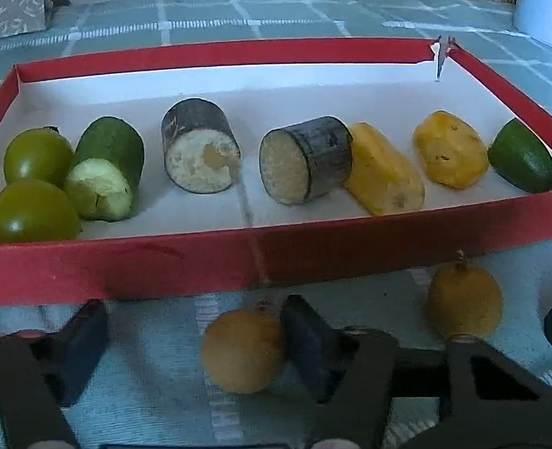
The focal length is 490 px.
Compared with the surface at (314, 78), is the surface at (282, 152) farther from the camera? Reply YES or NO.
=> NO
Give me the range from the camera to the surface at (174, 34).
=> 16.8 in
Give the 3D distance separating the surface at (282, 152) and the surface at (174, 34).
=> 11.0 in
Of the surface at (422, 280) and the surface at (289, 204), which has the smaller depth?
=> The surface at (422, 280)
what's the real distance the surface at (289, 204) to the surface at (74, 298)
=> 4.1 in
